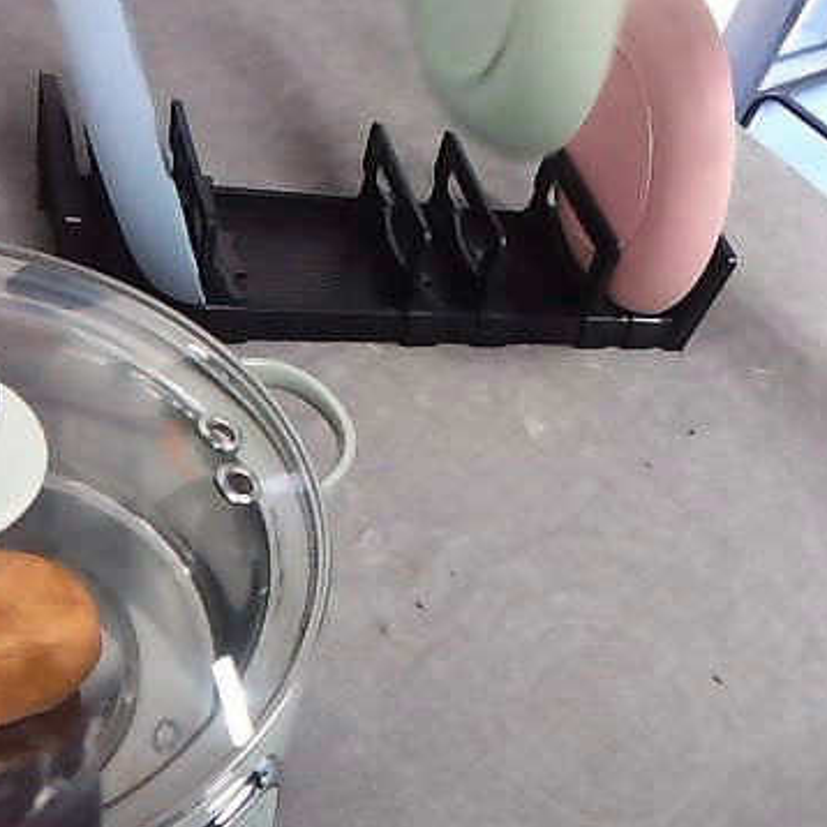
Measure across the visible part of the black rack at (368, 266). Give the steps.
Actual size ≈ 12.0 cm
Edges: (363, 339), (392, 143)
Apparent size = √((392 − 363)² + (339 − 143)²) = 198 px
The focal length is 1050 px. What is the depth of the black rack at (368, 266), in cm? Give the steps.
Depth = focal length × actual size ÷ apparent size = 1050 × 12.0 ÷ 198 = 63.6 cm
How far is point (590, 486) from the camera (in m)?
0.626
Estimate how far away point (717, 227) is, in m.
0.627
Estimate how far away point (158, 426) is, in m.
0.405
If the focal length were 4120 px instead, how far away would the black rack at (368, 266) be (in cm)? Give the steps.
Depth = focal length × actual size ÷ apparent size = 4120 × 12.0 ÷ 198 = 249.7 cm
